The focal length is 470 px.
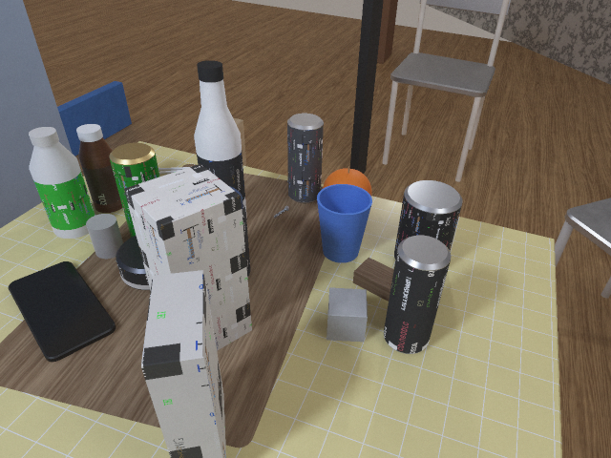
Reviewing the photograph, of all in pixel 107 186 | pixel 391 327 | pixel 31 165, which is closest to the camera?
pixel 391 327

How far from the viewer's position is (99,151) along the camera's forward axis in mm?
675

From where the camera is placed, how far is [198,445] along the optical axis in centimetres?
37.1

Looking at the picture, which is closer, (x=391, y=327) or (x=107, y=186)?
(x=391, y=327)

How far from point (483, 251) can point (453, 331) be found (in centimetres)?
17.0

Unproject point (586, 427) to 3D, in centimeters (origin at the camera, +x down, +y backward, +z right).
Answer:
(55.0, -123.5, 77.5)

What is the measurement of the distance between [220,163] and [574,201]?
205.0 cm

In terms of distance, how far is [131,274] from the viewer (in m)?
0.579

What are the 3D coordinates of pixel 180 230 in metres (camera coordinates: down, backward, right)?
(0.001, -0.410, -0.106)

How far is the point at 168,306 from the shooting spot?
0.344 m

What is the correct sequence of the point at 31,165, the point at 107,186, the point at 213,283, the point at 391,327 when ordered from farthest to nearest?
the point at 107,186 > the point at 31,165 > the point at 391,327 > the point at 213,283

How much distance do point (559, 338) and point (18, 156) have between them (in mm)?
1562

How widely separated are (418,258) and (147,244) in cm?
25.6

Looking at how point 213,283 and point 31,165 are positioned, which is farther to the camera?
point 31,165

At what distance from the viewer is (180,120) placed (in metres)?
2.737

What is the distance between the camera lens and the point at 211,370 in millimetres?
358

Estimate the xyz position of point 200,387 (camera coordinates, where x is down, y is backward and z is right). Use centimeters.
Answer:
(10.9, -32.8, -7.2)

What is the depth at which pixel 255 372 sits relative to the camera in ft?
1.643

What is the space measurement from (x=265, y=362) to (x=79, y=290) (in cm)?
24.9

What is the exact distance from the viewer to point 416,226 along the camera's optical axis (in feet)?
1.889

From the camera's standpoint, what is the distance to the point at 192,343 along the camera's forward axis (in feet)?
1.043

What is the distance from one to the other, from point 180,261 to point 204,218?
45 millimetres
